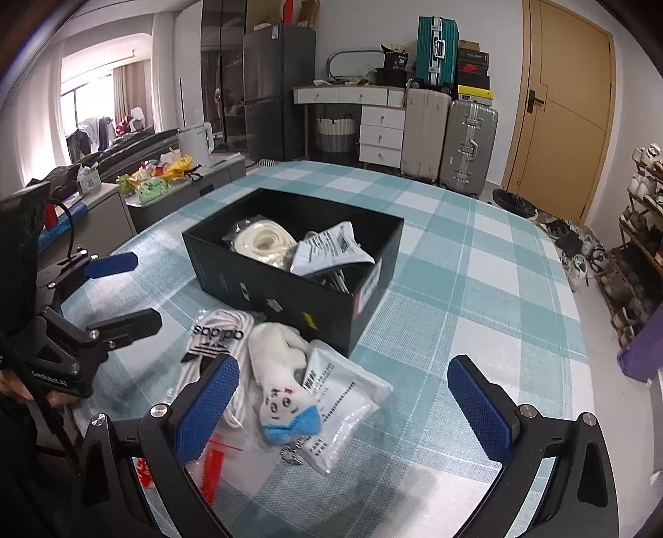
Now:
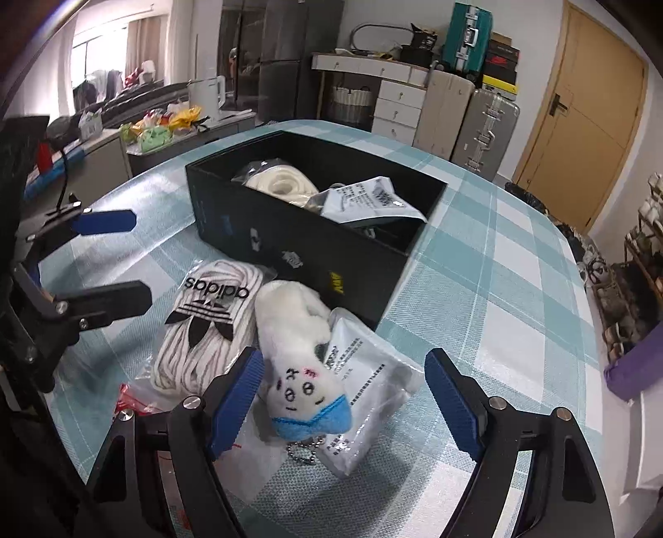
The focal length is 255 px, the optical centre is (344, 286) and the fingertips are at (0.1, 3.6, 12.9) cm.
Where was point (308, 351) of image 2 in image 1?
[288, 375]
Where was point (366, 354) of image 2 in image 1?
[339, 374]
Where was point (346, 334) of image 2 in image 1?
[321, 360]
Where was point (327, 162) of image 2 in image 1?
[299, 214]
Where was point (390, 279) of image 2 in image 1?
[347, 315]
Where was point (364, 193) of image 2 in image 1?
[330, 241]
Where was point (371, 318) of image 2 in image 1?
[342, 345]
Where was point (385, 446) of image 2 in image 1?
[361, 448]
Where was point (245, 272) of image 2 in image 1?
[239, 318]
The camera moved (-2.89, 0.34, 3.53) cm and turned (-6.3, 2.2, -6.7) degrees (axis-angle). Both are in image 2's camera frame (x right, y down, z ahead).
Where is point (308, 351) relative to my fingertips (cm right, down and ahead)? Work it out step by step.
Same point in image 1: (288, 375)
Lens distortion: too large to triangulate
Depth by eye ≈ 11.6 cm
Right of the camera = (x - centre x) * depth / focal length = (308 - 344) * 11.6 / 255 = -1.6 cm
Down from the camera = (y - centre y) * depth / focal length = (351 - 286) * 11.6 / 255 = 3.0 cm
Offset = (right, down, depth) - fingertips = (-1.6, 3.0, 11.6) - (0.1, 3.6, 12.9) = (-1.7, -0.6, -1.3) cm
Would closing now pinch that exact spot? yes
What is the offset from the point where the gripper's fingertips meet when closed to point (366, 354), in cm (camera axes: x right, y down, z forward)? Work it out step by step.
Same point in image 1: (339, 374)
Lens distortion: small
Corrected for the turn = (339, 374) rotated by (6.3, -2.2, 6.7) degrees = (321, 342)
Shift in x = 321 - 366 = -45 px
Pixels from centre = 321 - 344 = -23 px
Depth = (focal length * move right - pixels from centre * move ahead) / shift = (255 * (-2.89) - (-23) * 3.53) / (-45) = (-736.95 - (-81.19)) / (-45) = -655.76 / (-45) = 14.6 cm
Right of the camera = (x - centre x) * depth / focal length = (366 - 344) * 14.6 / 255 = 1.3 cm
Down from the camera = (y - centre y) * depth / focal length = (354 - 286) * 14.6 / 255 = 3.9 cm
Offset = (right, down, depth) - fingertips = (1.3, 3.9, 14.6) - (0.1, 3.6, 12.9) = (1.2, 0.3, 1.7) cm
Would closing now pinch that exact spot? no
